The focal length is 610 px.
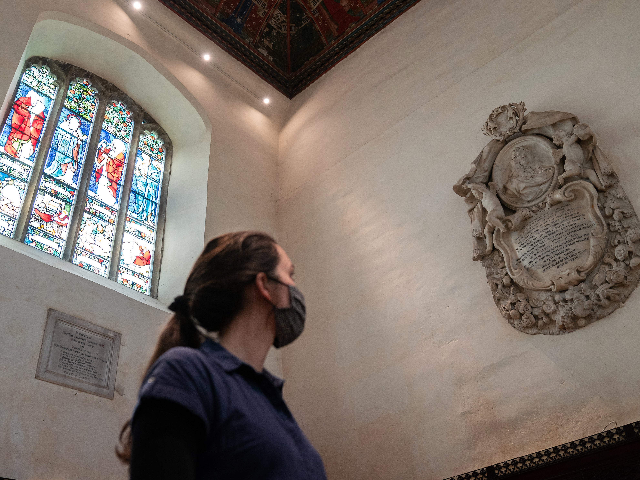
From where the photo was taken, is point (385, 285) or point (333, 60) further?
point (333, 60)

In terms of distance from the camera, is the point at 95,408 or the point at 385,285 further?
the point at 385,285

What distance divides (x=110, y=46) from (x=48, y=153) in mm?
1725

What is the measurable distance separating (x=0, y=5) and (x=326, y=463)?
5.78m

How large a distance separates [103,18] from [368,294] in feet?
15.5

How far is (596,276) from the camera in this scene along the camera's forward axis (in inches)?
190

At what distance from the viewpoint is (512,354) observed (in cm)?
516

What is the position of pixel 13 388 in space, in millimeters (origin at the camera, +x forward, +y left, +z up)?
(4656, 2352, -1138)

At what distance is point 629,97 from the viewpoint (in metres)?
5.40

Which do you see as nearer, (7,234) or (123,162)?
(7,234)

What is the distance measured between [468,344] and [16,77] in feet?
18.0

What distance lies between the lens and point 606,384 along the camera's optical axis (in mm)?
4568

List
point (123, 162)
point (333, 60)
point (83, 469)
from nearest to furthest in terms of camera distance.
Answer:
1. point (83, 469)
2. point (123, 162)
3. point (333, 60)

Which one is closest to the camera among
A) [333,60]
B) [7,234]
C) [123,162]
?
[7,234]

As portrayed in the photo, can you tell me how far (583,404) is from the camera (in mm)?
4618

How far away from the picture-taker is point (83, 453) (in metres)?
4.85

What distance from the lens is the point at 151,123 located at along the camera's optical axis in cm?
840

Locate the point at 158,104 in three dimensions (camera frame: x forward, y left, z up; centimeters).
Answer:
(823, 219, 184)

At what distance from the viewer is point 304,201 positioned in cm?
807

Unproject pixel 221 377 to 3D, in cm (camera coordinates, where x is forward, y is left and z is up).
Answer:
(124, 20, -28)

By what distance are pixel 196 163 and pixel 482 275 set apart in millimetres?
4067

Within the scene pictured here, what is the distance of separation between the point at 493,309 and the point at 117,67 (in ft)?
18.4

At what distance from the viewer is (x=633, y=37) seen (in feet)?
18.4
